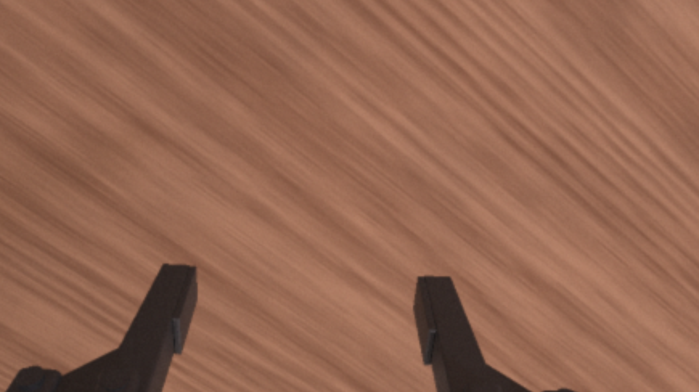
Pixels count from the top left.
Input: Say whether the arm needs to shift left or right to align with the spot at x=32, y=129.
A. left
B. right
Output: A
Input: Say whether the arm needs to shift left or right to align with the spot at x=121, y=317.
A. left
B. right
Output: A
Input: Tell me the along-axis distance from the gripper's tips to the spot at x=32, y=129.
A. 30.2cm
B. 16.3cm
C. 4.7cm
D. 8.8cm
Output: B
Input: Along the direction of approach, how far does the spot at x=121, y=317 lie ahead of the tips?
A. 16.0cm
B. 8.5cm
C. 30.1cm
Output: A
